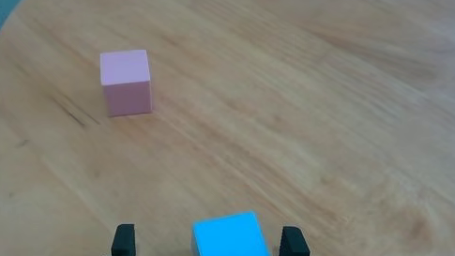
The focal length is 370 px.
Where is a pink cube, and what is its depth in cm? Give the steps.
Pixel: (124, 68)
Edge pixels: (123, 50), (128, 114)
Span in the image = sqrt((128 - 123)**2 + (114 - 50)**2) = 64 px
Physical span ~ 4.2 cm
Distance = focal length * physical span / span in the image = 370 * 4.2 / 64 = 24.3 cm
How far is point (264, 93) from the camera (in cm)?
26.5
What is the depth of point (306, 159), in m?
0.23
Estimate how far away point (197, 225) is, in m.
0.17
